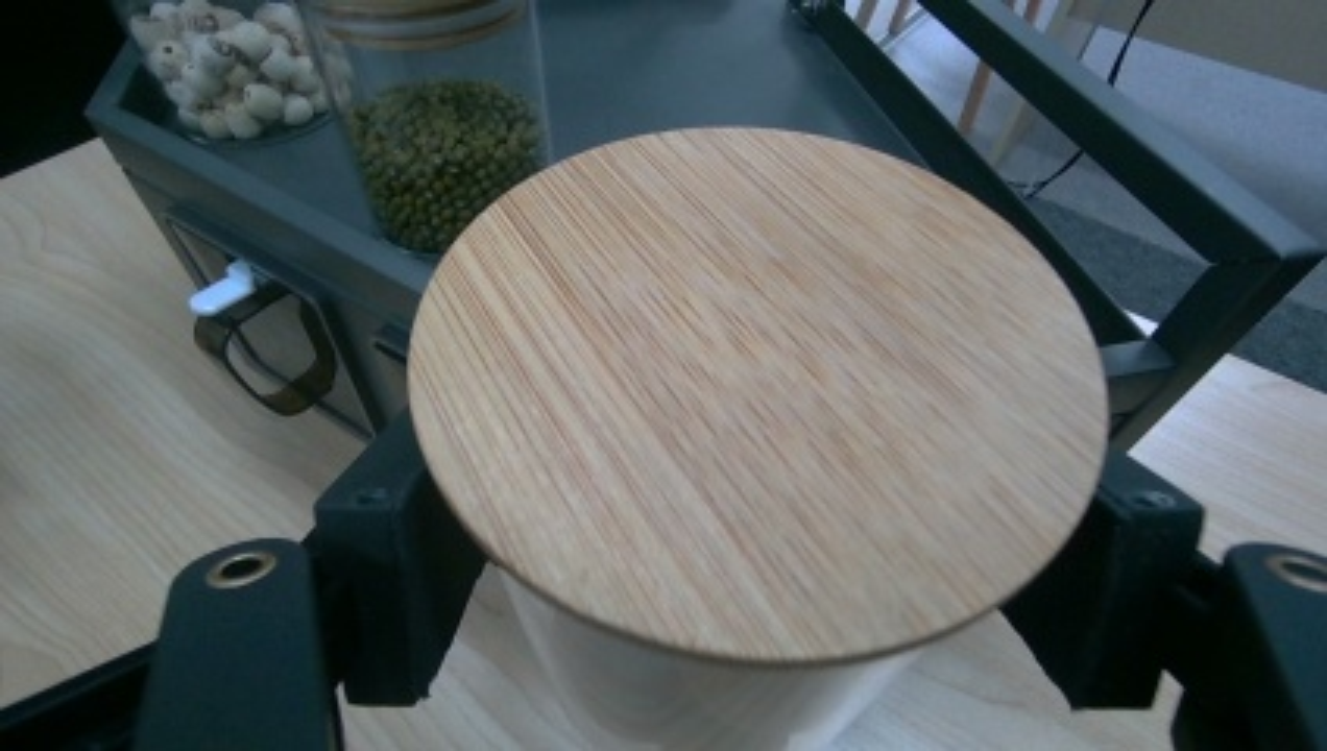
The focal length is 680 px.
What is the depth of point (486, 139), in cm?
18.5
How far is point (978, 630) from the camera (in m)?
0.263
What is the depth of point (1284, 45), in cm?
110.2
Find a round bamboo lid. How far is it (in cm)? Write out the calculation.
Location: (758, 392)
Edges: (411, 395), (1103, 395)
Span in the image = 1103 - 411 = 692 px
True span ≈ 6.7 cm
Depth = focal length × true span / span in the image = 680 × 6.7 / 692 = 6.6 cm
